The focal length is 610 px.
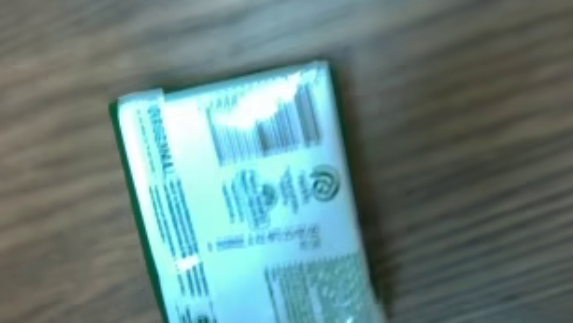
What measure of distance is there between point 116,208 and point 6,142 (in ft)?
0.13

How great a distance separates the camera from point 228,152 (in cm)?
14.4

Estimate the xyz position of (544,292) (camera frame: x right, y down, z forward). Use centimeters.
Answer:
(7.3, 3.7, 17.2)

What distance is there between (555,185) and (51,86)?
0.14 meters

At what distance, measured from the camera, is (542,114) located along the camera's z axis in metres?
0.16

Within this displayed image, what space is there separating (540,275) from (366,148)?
6.1 centimetres

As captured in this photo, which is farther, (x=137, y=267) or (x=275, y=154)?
(x=137, y=267)

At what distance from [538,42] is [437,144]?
0.121ft

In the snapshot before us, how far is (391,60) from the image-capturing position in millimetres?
162

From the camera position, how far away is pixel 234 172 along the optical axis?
0.475 feet

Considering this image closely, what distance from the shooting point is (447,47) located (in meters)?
0.16

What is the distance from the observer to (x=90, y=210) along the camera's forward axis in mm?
182

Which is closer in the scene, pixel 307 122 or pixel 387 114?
pixel 307 122

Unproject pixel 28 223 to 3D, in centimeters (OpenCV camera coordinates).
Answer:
(-7.9, 1.9, 18.5)

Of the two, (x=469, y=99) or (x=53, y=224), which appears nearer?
(x=469, y=99)

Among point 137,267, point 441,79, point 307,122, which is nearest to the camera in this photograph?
point 307,122

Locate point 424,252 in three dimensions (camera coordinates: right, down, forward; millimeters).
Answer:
(39, 26, 173)

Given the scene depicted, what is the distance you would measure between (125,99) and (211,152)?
0.083 feet

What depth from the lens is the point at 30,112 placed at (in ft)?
0.58

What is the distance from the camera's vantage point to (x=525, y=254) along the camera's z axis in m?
0.17

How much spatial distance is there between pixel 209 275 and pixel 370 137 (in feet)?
0.19

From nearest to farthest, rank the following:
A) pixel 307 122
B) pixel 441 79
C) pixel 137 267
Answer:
pixel 307 122, pixel 441 79, pixel 137 267

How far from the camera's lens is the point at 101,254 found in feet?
0.61
